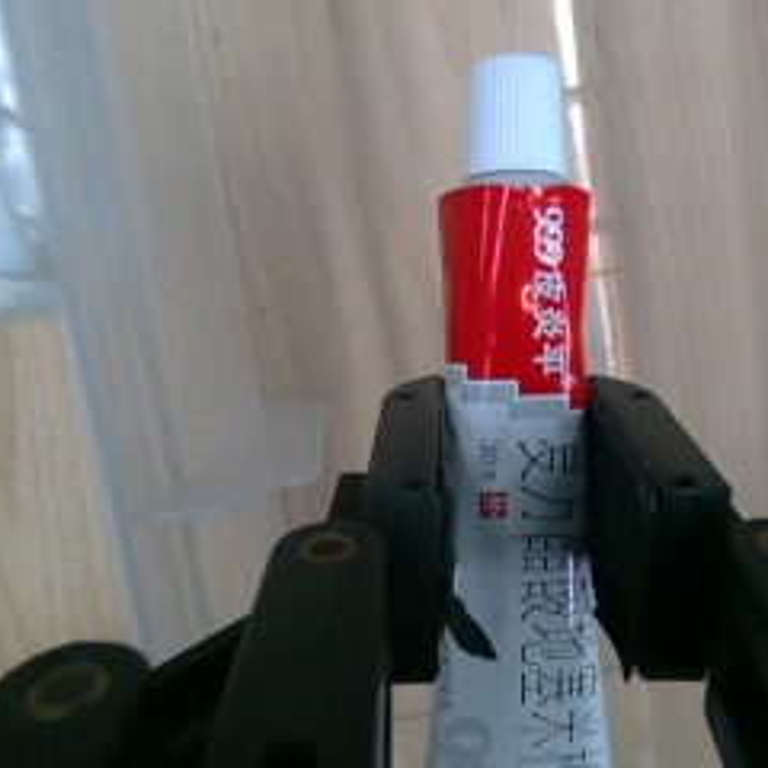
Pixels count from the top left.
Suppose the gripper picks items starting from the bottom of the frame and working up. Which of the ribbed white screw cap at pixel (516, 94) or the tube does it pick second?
The ribbed white screw cap
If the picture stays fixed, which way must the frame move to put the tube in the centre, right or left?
Right
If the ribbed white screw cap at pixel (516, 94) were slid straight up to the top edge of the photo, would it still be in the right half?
Yes
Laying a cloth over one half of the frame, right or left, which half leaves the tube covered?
Right
